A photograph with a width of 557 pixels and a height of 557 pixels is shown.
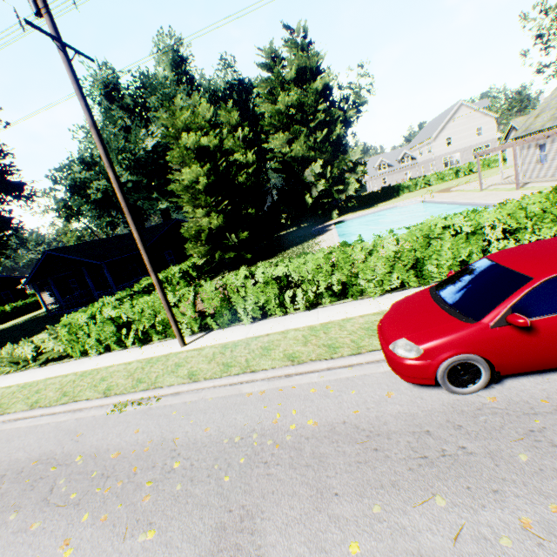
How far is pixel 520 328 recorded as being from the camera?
3838 mm

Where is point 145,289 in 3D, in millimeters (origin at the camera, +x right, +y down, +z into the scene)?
(-7781, 638, 16328)

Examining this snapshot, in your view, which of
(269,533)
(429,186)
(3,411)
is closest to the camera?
(269,533)

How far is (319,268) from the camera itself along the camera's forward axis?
861 centimetres

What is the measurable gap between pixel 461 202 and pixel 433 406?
22631 mm

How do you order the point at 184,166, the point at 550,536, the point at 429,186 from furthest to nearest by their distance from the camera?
the point at 429,186 > the point at 184,166 > the point at 550,536

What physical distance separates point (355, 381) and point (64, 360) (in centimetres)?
1218

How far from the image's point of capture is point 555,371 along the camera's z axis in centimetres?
419

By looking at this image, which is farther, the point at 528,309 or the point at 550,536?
the point at 528,309

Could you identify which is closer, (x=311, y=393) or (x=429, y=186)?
(x=311, y=393)

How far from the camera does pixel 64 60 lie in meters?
7.23

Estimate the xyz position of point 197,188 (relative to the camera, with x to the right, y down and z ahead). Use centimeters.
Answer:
(-573, -641, 1981)

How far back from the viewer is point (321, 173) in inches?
1459

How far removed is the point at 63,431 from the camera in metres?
6.58

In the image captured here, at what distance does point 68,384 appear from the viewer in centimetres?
899

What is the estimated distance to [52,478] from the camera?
5133 millimetres

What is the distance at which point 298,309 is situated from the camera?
31.3 feet

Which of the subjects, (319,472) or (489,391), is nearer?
(319,472)

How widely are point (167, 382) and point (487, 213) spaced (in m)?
9.94

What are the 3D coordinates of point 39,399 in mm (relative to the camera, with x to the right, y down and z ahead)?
(-7258, 3688, 8461)

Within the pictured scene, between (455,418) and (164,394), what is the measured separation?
608 centimetres

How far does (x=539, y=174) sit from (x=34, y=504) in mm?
31717

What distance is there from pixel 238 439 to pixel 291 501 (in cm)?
151
